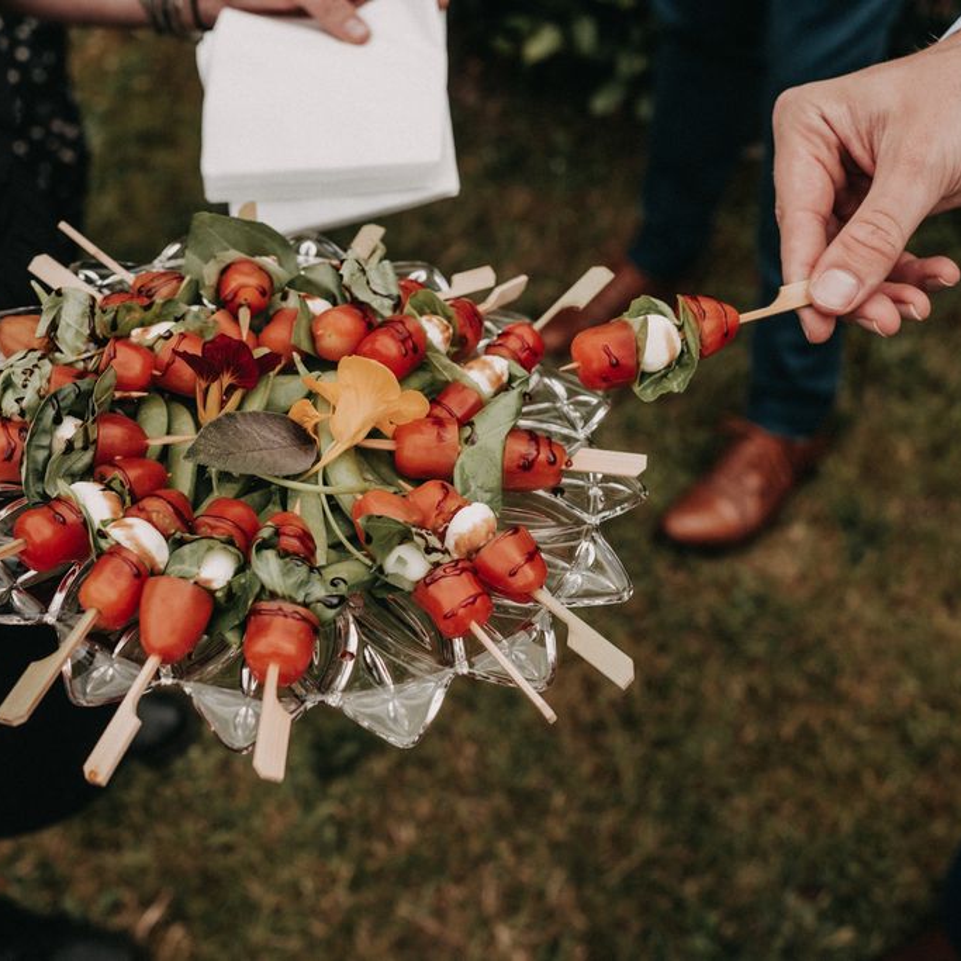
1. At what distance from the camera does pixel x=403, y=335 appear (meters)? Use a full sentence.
The estimated depth of pixel x=403, y=335 from the camera is 0.723 m.
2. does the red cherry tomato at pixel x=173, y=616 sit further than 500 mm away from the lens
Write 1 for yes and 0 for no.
1
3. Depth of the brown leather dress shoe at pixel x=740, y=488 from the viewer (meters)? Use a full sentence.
Seen from the camera, the brown leather dress shoe at pixel x=740, y=488 lies at a depth of 1.424 m.
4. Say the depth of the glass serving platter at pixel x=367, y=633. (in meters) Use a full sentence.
In camera coordinates, the glass serving platter at pixel x=367, y=633 has a depth of 0.735 m.
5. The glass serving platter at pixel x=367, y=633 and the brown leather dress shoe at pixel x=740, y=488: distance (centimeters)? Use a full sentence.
The vector from the glass serving platter at pixel x=367, y=633 to the brown leather dress shoe at pixel x=740, y=488 has a length of 78.6 cm.
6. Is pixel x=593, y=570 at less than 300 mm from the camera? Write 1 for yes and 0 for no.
0
